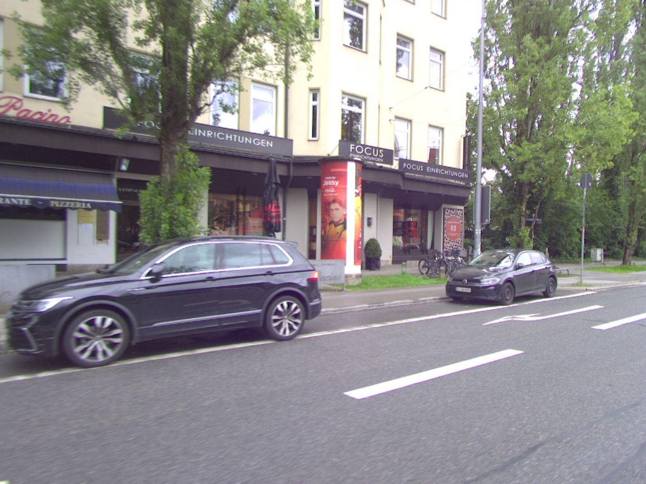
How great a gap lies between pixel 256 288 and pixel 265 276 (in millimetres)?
240

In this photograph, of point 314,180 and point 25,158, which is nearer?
point 25,158

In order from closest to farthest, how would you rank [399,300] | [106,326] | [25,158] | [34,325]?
[34,325], [106,326], [399,300], [25,158]

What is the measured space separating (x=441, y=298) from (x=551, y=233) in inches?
942

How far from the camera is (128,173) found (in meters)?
17.1

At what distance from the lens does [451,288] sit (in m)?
12.0

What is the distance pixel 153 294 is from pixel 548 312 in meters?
8.34

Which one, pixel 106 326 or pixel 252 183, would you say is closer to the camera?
pixel 106 326

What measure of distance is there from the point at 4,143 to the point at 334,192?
1019 centimetres

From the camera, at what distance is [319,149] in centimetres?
2024

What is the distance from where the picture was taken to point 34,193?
44.8 ft

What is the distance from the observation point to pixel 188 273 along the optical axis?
255 inches

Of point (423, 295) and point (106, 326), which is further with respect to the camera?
point (423, 295)

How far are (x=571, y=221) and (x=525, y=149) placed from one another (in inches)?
713

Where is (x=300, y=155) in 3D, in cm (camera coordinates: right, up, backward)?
(-98, 371, -2035)

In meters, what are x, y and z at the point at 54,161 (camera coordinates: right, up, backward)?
(-8.83, 2.57, -15.80)

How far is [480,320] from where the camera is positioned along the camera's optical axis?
28.9ft

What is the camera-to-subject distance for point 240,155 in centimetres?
1804

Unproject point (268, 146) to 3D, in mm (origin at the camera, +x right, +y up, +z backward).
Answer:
(-2203, 3774, -18815)

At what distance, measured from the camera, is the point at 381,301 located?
11.3 metres

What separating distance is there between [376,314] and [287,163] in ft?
35.7

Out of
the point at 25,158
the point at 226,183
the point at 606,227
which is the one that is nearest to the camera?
the point at 25,158

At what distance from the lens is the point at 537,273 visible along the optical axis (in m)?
12.3
